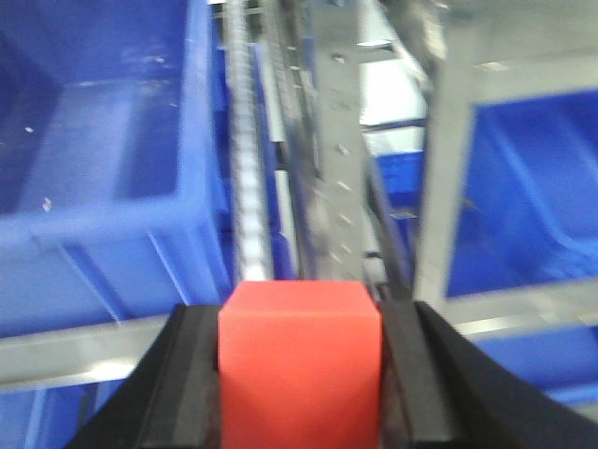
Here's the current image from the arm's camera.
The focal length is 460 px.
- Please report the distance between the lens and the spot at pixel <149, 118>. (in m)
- Roughly 0.65 m
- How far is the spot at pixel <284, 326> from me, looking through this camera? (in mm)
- Roughly 92 mm
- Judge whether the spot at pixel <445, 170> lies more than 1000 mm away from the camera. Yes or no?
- No
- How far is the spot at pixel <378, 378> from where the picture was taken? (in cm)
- Roughly 10 cm
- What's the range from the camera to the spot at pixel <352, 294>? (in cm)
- Roughly 10 cm
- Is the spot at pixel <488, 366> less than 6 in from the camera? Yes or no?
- Yes
